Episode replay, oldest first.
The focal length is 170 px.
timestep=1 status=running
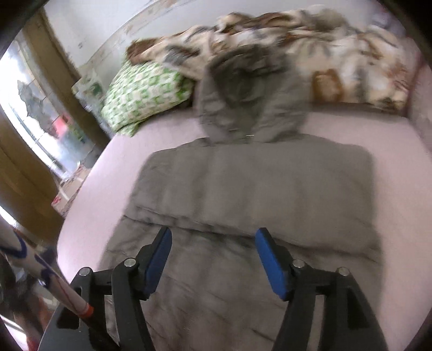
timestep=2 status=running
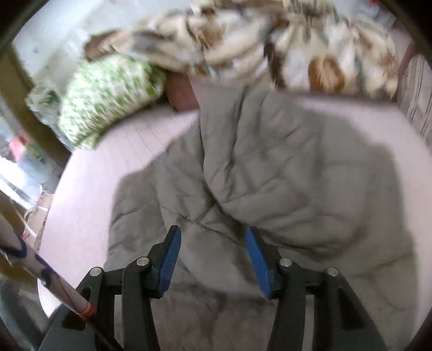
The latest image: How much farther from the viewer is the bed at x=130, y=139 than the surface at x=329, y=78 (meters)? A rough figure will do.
about 0.15 m
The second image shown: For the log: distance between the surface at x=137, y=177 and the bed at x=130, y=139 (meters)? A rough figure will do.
about 0.26 m
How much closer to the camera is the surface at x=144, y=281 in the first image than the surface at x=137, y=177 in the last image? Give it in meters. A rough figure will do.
0.18 m
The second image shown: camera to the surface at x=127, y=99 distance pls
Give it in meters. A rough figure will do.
about 0.35 m
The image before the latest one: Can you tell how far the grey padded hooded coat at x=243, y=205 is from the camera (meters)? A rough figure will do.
about 0.22 m
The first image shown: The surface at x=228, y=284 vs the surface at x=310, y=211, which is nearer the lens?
the surface at x=310, y=211
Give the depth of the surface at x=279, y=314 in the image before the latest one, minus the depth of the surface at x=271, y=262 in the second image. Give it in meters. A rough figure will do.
0.08 m
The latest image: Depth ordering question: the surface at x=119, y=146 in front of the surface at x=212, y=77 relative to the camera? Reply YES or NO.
NO
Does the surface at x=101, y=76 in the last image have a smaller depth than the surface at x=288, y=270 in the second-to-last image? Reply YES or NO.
NO
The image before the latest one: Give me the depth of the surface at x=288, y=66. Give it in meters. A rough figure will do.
about 0.29 m
